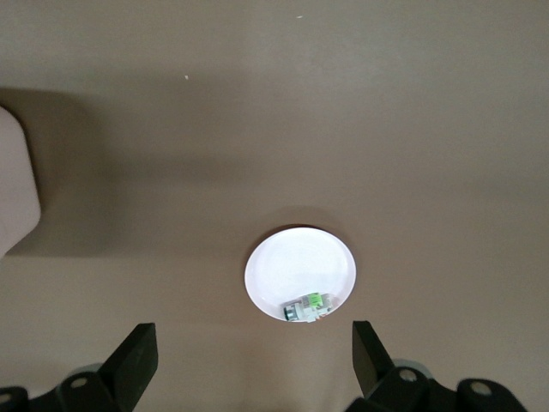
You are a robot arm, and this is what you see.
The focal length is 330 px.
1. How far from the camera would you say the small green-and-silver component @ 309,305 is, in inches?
22.1
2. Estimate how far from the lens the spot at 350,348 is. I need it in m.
0.639
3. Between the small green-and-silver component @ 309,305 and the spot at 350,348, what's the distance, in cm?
15.8
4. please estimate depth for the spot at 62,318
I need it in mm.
587
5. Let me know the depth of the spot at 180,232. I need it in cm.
53.3
